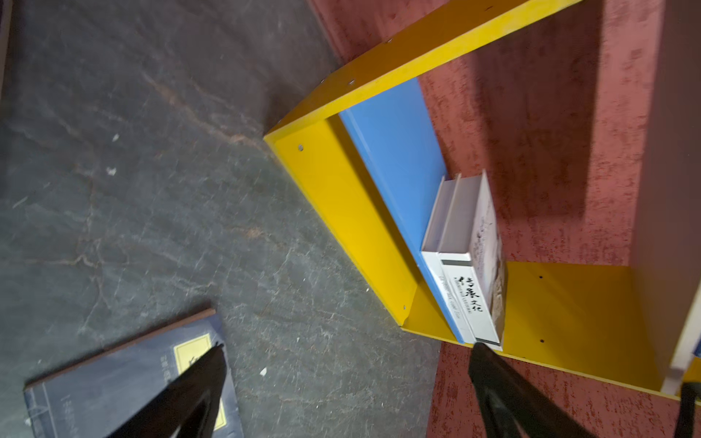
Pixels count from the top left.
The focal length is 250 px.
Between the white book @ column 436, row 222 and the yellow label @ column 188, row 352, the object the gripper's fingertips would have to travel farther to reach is the white book.
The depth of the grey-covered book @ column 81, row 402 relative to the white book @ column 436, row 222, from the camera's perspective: closer.
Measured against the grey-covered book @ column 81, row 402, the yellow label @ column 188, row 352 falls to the right in the image.
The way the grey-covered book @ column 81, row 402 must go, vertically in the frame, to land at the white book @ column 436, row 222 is up.
